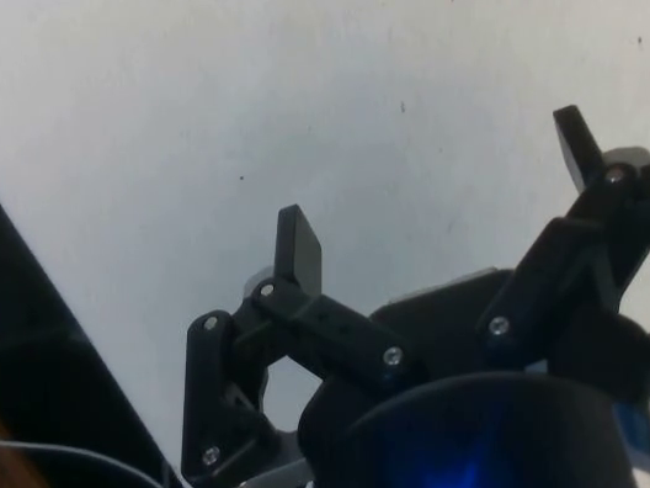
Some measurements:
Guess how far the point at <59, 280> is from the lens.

Seen from the camera, the point at <59, 280> lies at a depth of 0.561 metres.

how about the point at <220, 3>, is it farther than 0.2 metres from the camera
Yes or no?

yes

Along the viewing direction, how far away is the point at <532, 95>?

The distance from the camera to the point at <532, 95> comes out to 0.409 metres.

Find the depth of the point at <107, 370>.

In this image, the depth of the point at <107, 370> is roughly 0.618 metres.

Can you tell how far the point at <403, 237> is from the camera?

Seen from the camera, the point at <403, 237> lies at a depth of 0.481 metres.

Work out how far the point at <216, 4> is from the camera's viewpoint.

In camera coordinates, the point at <216, 4> has a depth of 0.414 metres.

